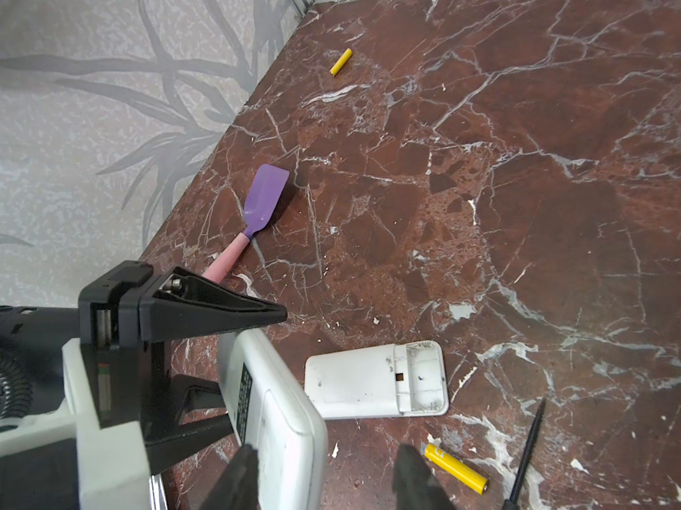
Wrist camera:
Distance from the fingertips to the emptied remote @ (374, 380): 20.9cm.
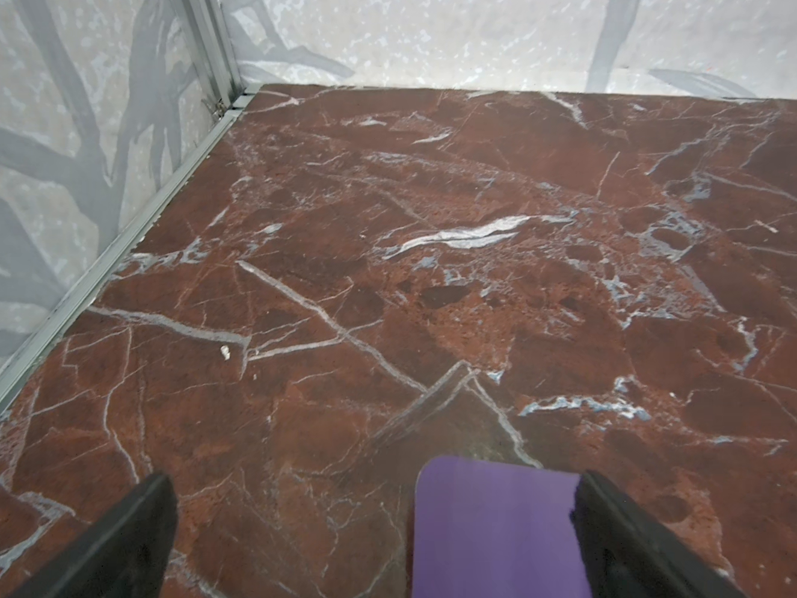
Distance from the fingertips to the purple spatula blade @ (492, 544): 6.3cm.
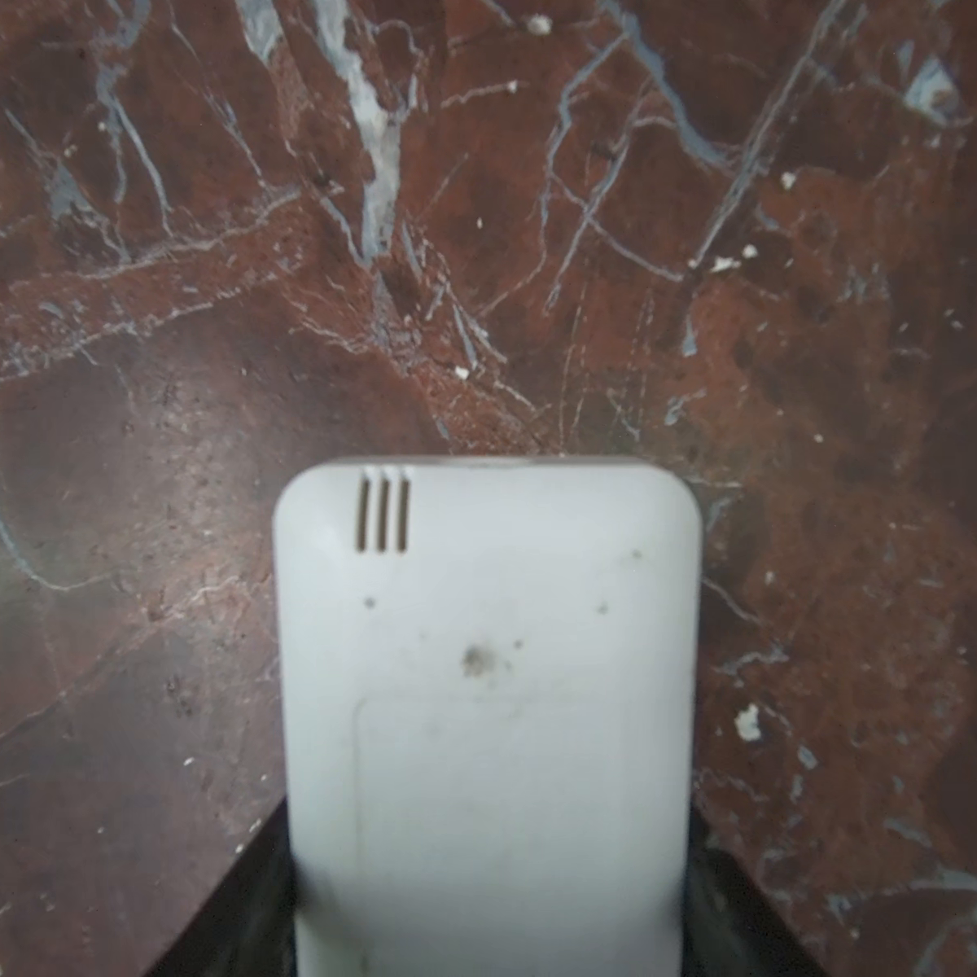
Distance from the fingertips to the white remote control @ (488, 644): 4.4cm.
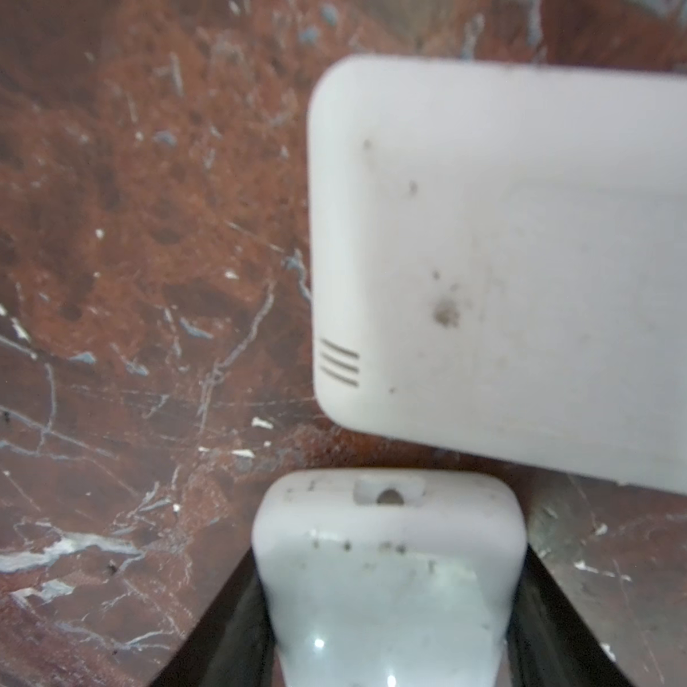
Distance from the fingertips to the broad white plastic slab @ (623, 268): 8.1cm.
